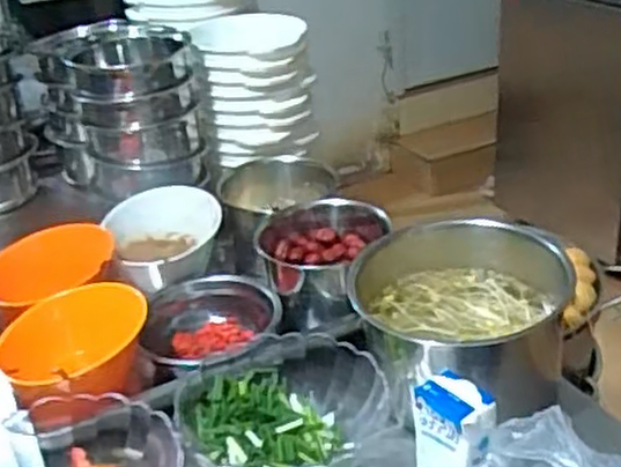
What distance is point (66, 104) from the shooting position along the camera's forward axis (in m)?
1.416

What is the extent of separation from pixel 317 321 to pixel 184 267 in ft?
0.627

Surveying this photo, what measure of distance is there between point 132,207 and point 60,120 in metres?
0.445

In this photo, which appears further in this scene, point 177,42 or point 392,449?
point 177,42

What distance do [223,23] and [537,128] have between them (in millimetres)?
1016

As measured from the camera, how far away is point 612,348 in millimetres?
2227

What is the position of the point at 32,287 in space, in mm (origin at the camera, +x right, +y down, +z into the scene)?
(-311, 60, 944)

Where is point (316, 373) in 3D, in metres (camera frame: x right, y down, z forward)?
(0.007, 0.157, 0.931)

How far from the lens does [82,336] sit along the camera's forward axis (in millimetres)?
925

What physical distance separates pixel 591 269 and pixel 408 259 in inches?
14.53

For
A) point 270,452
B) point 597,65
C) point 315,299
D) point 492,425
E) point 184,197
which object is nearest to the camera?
point 492,425

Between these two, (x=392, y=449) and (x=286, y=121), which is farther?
(x=286, y=121)

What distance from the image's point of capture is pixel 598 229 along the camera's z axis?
2159 millimetres

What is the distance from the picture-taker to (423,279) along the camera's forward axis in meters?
0.914

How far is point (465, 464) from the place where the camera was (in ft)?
2.178

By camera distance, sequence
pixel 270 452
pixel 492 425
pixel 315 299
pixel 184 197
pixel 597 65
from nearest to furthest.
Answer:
pixel 492 425, pixel 270 452, pixel 315 299, pixel 184 197, pixel 597 65

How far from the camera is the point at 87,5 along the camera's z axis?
2.695 meters

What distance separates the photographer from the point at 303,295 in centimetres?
96.8

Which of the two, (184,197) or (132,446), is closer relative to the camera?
(132,446)

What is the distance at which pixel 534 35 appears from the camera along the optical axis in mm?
1768

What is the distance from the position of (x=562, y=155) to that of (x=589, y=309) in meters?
1.002

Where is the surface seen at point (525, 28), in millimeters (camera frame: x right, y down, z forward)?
(466, -444, 1751)

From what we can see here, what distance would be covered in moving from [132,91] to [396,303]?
0.509m
